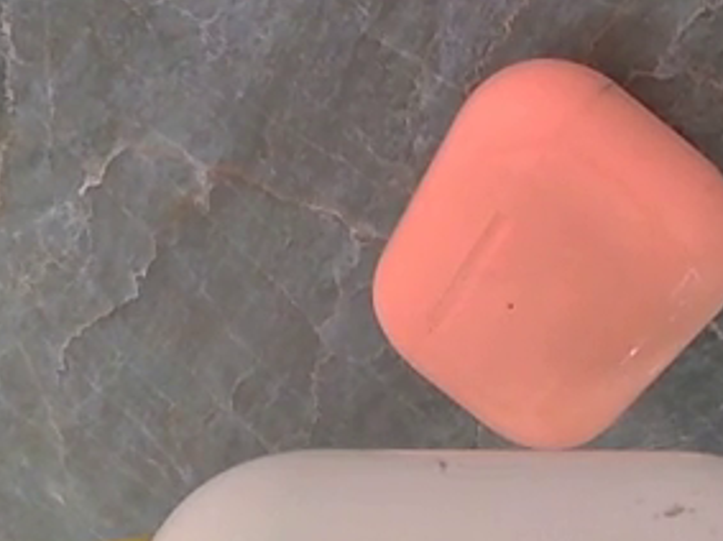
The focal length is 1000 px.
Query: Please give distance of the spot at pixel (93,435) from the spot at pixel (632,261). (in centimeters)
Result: ~19.4 cm.
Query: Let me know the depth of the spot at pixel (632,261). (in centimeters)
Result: ~12.5 cm.
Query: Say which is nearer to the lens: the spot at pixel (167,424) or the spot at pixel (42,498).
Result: The spot at pixel (167,424).
